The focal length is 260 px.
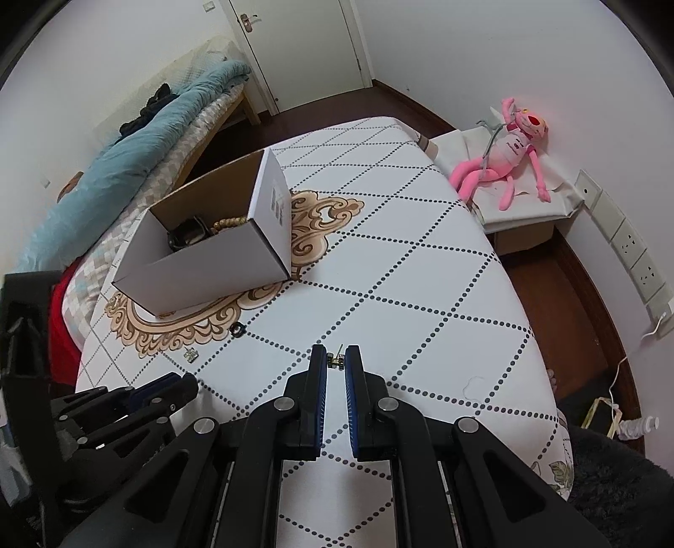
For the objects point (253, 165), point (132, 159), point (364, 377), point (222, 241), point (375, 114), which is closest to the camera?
point (364, 377)

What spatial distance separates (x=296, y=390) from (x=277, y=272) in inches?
5.26

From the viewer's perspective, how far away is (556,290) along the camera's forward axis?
20.93 inches

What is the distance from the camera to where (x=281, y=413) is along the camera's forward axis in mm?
72

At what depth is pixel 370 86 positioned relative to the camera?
1.752 metres

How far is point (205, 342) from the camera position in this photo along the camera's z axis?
0.204 meters

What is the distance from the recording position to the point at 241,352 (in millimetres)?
190

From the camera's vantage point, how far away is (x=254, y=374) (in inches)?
6.98

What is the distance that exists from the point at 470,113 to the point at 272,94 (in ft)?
5.548

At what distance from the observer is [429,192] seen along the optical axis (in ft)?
0.763

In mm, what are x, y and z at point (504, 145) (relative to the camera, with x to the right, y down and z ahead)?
(448, -374, 505)

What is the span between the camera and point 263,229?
0.572ft

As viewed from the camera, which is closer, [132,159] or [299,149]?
[299,149]

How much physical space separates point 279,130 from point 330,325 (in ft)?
6.006

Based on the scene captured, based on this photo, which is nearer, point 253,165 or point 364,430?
point 364,430

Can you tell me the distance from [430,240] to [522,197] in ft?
1.728

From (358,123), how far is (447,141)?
46.2 centimetres

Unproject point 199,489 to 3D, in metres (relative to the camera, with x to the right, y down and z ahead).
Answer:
(-0.032, 0.048, 0.041)

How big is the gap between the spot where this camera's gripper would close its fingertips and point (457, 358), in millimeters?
79

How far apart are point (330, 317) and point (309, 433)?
0.402ft

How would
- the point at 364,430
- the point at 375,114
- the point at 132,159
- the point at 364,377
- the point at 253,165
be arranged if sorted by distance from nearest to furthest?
the point at 364,430 < the point at 364,377 < the point at 253,165 < the point at 132,159 < the point at 375,114

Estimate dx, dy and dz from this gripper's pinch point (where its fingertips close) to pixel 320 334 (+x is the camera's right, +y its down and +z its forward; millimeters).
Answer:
(-12, -3, 54)

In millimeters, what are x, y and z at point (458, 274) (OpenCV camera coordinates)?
(91, -9, 178)

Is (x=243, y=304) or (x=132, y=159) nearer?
(x=243, y=304)

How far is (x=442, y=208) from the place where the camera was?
216 millimetres

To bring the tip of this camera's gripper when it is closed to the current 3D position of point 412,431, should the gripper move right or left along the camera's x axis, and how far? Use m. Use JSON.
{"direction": "right", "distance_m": 0.020}

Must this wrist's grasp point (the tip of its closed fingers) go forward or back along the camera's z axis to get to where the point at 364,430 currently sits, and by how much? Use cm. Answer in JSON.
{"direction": "back", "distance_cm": 6.1}
